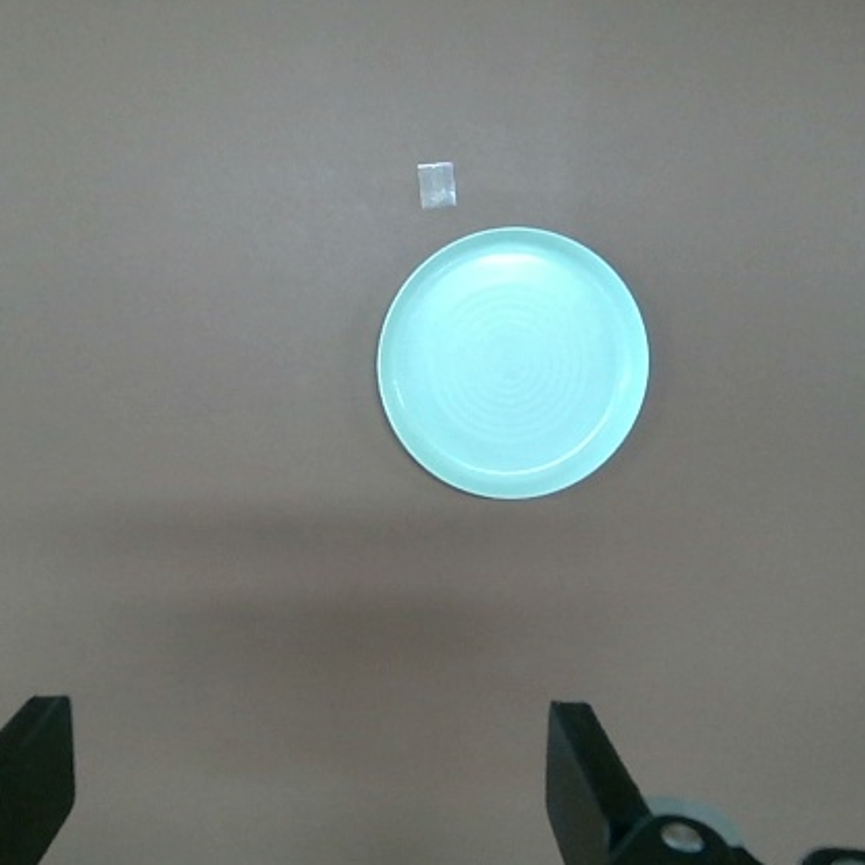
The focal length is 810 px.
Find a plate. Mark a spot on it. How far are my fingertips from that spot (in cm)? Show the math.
Where the fingertips would meet: at (313, 719), depth ≈ 16.4 cm
Plate: at (512, 354), depth ≈ 55.8 cm
Ahead = object depth − fingertip depth = 55.8 − 16.4 = 39.4 cm
Right of the fingertips ≈ 11.3 cm
Down from the fingertips ≈ -10.4 cm
Straight-line distance = √(ahead² + right² + down²) = √(39.4² + 11.3² + (-10.4)²) = 42.3 cm
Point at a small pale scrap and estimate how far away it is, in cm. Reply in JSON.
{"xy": [433, 175], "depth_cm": 54.7}
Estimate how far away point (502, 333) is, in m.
0.56
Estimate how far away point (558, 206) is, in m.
0.55
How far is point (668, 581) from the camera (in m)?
0.58
